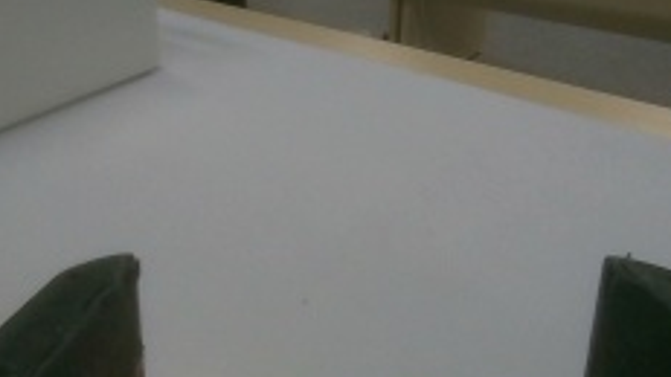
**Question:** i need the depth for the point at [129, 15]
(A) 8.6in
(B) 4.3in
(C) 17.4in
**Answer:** C

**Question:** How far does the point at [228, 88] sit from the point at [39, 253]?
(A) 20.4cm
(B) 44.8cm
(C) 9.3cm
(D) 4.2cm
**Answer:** A

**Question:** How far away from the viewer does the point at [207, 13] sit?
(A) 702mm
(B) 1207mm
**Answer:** A

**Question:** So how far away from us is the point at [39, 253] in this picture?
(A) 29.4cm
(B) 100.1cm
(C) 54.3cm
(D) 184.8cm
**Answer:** A

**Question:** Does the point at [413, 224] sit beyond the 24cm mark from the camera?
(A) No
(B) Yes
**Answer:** B

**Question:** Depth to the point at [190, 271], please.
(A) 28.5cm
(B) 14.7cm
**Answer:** A

